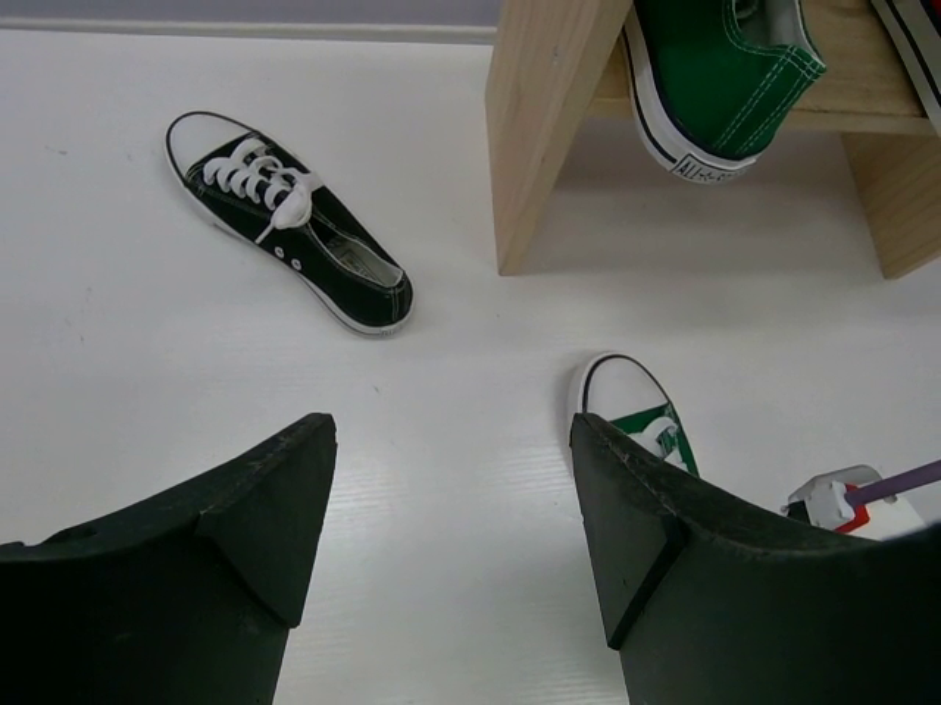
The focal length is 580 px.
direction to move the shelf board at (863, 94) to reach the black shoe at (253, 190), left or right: left
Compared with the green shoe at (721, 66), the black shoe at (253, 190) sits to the left in the photo.
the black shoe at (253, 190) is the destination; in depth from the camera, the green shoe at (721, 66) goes farther
